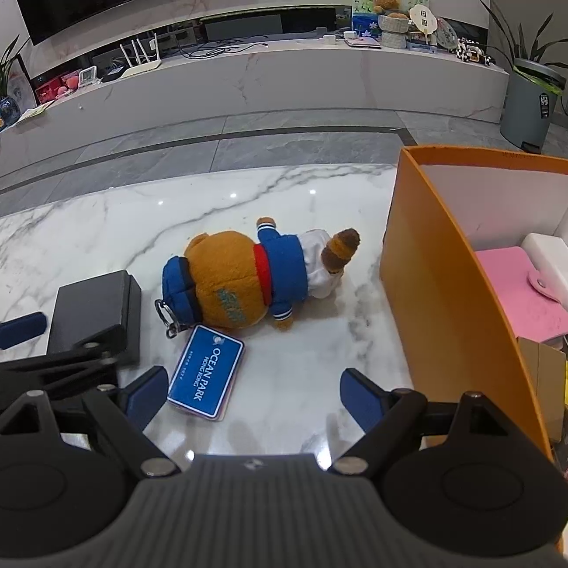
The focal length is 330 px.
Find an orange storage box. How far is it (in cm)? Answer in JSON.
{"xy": [449, 297], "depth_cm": 13.8}
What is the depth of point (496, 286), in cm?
19.7
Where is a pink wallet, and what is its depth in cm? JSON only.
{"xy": [523, 299], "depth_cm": 18.4}
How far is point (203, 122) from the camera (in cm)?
134.0
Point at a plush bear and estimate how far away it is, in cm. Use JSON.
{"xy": [257, 280], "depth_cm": 21.3}
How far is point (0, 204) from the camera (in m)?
1.343
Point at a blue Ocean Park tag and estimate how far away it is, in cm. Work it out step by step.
Pixel: (206, 378)
Edge pixels: (191, 413), (220, 332)
Size in the image = sqrt((220 - 191)**2 + (413 - 332)**2) = 86 px
Physical size ~ 5.9 cm
Distance from the camera = focal length * physical size / size in the image = 330 * 5.9 / 86 = 22.6 cm
